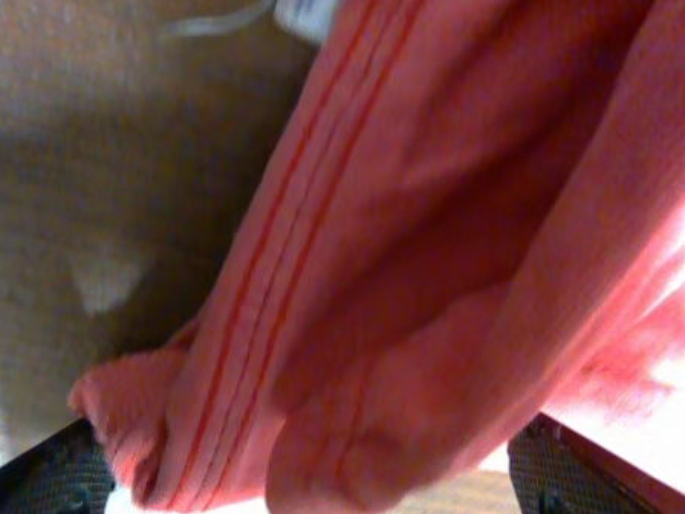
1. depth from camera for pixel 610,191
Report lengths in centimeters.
About 7.6 cm
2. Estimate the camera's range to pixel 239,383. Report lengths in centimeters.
About 8.6 cm
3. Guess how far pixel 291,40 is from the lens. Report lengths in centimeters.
About 8.7 cm
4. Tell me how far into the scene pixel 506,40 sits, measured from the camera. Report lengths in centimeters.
About 8.3 cm
